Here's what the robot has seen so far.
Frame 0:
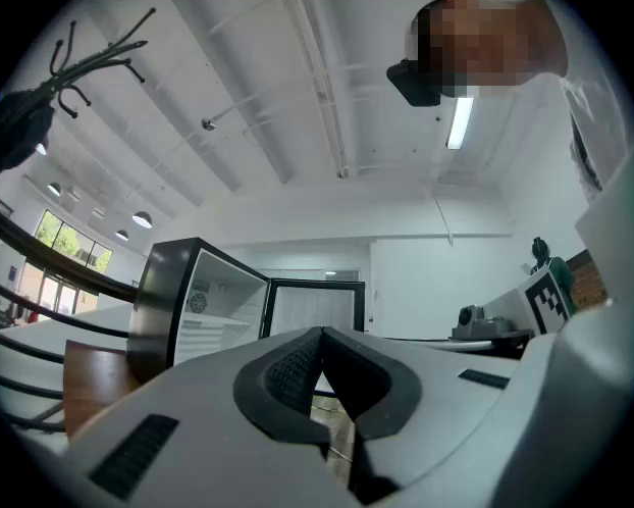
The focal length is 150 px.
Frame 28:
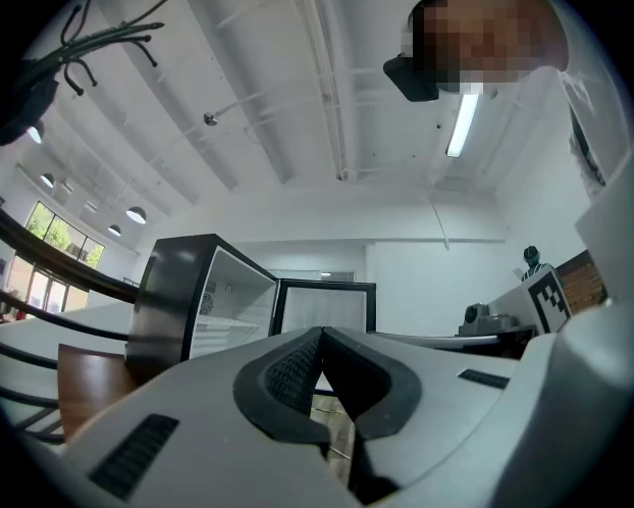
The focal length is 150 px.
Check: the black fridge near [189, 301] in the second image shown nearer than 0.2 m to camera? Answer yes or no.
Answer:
No.
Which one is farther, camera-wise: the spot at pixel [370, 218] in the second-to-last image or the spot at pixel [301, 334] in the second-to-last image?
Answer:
spot at pixel [370, 218] in the second-to-last image
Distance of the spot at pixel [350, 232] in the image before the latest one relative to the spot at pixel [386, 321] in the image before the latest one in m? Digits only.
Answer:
1.51
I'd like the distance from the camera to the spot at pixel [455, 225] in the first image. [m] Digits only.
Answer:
2.06
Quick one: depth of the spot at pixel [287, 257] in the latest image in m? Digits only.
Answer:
3.16
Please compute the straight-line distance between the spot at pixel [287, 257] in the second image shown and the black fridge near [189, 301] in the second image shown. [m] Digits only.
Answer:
2.84
